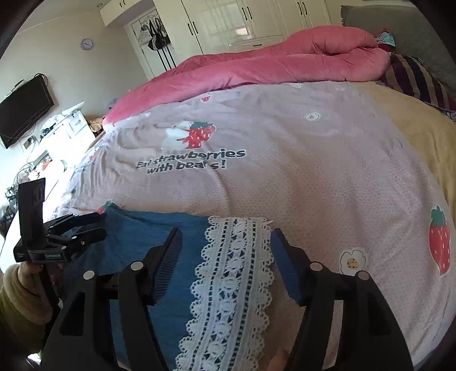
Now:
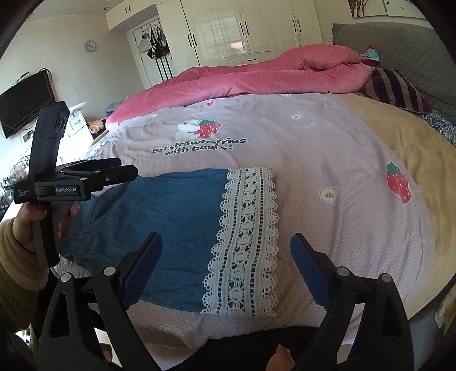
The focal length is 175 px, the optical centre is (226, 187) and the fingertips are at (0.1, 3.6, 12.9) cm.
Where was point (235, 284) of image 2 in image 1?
out of view
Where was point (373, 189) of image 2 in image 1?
[411, 251]
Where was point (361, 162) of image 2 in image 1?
[399, 198]
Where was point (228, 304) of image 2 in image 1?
out of view
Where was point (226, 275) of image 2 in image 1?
out of view
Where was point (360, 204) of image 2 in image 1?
[392, 280]
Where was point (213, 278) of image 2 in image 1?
out of view
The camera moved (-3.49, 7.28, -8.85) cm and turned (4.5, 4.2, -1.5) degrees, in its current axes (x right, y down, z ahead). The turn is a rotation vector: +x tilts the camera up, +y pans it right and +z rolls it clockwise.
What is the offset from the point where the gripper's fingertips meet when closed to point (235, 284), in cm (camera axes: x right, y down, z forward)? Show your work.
Same point in image 1: out of view, so can't triangulate
Depth by eye ≈ 14.0 cm
Right of the camera ≈ 0.8 cm
Down from the camera ≈ 8.6 cm
From the fingertips = (right, down, depth) - fingertips = (0.8, 8.6, 14.0) - (0.1, 3.6, 12.9) = (0.7, 5.0, 1.1) cm
Between the fingers? no
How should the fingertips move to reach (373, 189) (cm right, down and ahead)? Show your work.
Same point in image 1: (411, 251)
Lens distortion: too large to triangulate
Depth by eye ≈ 18.3 cm
Right of the camera ≈ 20.8 cm
Down from the camera ≈ 0.2 cm
From the fingertips = (right, down, depth) - fingertips = (20.8, 0.2, 18.3) - (0.1, 3.6, 12.9) = (20.7, -3.4, 5.4) cm
Between the fingers? no
